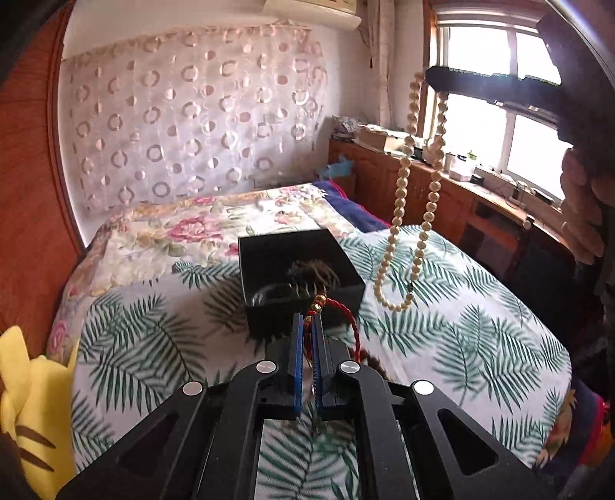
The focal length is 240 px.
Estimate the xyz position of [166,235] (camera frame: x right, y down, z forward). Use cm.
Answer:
(-64.3, -12.2, 94.4)

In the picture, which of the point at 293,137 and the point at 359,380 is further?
the point at 293,137

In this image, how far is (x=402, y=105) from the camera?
165.0cm

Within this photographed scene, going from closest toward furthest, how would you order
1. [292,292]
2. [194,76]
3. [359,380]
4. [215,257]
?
[359,380] < [292,292] < [215,257] < [194,76]

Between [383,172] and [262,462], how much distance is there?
5.961ft

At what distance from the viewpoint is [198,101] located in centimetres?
139.7

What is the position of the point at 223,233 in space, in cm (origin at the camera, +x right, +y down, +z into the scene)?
(-35.9, -12.3, 97.7)

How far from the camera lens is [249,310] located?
21.7 cm

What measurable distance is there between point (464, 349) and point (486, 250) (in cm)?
136.1

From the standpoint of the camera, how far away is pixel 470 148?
136.8 centimetres

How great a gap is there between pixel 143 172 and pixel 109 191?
1.184 feet

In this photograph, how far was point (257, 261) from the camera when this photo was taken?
0.323m

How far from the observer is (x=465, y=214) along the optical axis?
1.128m

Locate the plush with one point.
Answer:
(27,404)

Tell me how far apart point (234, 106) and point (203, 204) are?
1003 millimetres

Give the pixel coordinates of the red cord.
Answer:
[351,317]

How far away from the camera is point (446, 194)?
1.211m

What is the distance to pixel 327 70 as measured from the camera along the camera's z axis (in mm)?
1650

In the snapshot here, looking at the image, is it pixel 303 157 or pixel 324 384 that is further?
pixel 303 157
